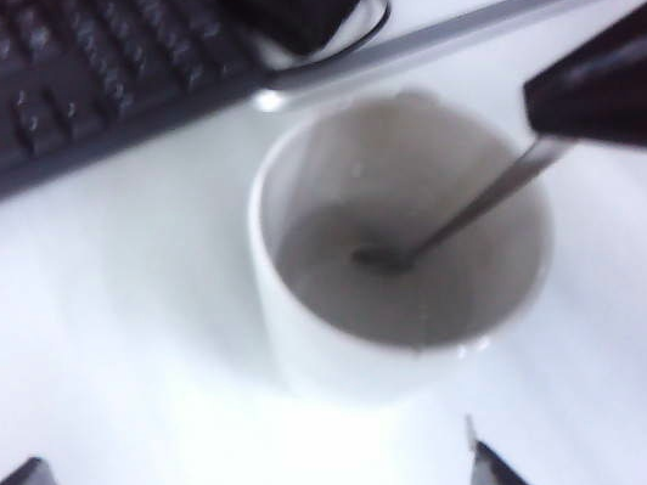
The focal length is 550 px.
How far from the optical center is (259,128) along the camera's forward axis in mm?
316

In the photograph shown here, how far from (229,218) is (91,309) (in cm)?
8.0

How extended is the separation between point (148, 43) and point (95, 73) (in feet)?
0.111

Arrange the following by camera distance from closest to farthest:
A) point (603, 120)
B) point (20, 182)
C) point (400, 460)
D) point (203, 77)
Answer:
point (603, 120), point (400, 460), point (20, 182), point (203, 77)

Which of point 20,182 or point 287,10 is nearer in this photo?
point 20,182

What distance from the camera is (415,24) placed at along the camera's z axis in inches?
14.25

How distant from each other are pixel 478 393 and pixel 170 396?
0.140 meters

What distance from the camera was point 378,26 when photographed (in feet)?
1.138

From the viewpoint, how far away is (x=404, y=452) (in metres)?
0.241

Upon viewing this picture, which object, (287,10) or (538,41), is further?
(538,41)

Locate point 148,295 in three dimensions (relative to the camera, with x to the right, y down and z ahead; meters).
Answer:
(-0.084, 0.026, 0.264)

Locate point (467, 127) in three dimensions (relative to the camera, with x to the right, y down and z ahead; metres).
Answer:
(0.043, -0.035, 0.168)

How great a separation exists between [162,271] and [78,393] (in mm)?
66

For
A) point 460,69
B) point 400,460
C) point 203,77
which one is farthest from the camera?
point 460,69

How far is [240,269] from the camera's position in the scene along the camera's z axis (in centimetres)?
27.5

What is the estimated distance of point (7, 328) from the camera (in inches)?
9.91

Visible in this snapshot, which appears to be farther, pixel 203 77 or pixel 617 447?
pixel 203 77

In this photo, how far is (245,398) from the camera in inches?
9.69

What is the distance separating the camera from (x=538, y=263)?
15.7 centimetres

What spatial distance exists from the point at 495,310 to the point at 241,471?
5.14 inches

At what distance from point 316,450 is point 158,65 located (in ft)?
0.693

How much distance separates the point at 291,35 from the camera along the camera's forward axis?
0.326 metres

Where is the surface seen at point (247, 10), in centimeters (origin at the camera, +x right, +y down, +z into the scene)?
(-4.5, -13.7, 32.6)
